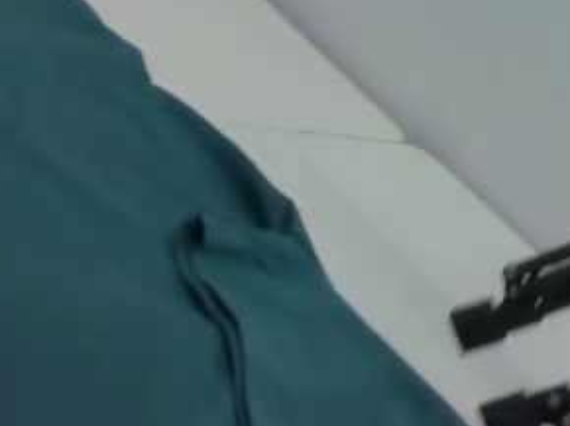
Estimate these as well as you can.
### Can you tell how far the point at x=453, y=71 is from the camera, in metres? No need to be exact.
0.96

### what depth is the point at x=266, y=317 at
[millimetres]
557

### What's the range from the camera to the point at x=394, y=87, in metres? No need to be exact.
1.00

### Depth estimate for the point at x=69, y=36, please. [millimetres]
692

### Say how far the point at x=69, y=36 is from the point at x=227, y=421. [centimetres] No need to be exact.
31

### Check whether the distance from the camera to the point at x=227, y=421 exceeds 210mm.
Yes

